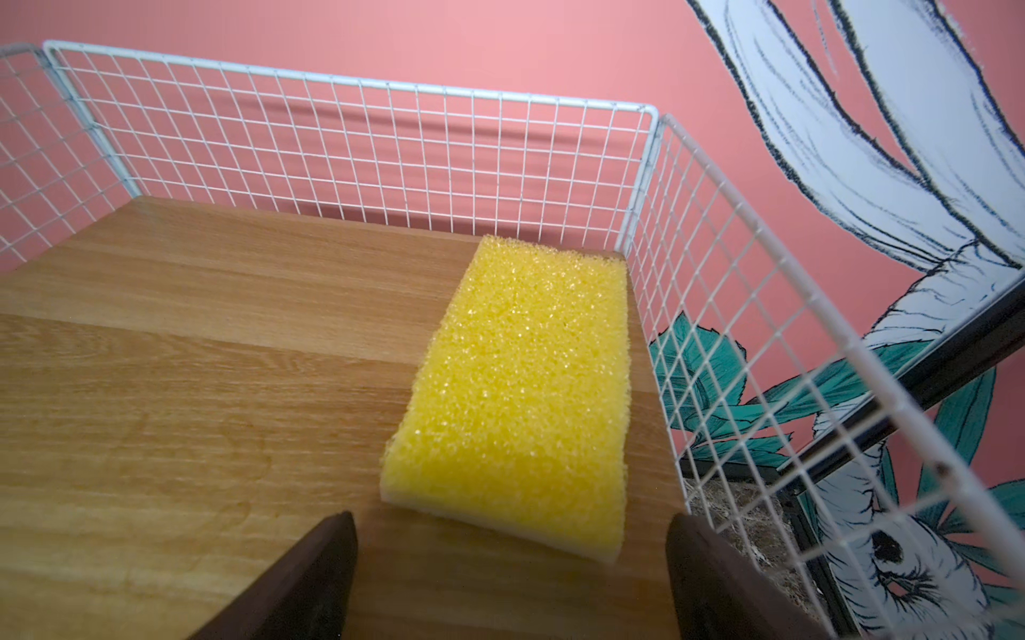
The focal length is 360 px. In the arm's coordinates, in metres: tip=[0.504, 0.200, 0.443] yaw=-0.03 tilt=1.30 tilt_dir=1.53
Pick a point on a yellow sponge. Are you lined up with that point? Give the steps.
Yellow sponge: pixel (503, 454)
Going straight down, the gripper lands at: (504, 536)
Error right in the image ≈ -0.001 m
Error up in the image ≈ 0.016 m
Image right, in the arm's axes = (cos(yaw), sin(yaw)) = (cos(-0.03), sin(-0.03)) = (1.000, -0.030)
Image up, in the arm's axes = (-sin(yaw), cos(yaw)) = (0.030, 1.000)
Move = error right · image right + error up · image up = -0.001 · (1.000, -0.030) + 0.016 · (0.030, 1.000) = (-0.001, 0.016) m
Goal = tip + move = (0.504, 0.200) + (-0.001, 0.016) = (0.503, 0.216) m
Length of the move = √((-0.001)² + 0.016²) = 0.016 m
Lined up (within 0.02 m)? 0.016 < 0.02, so yes
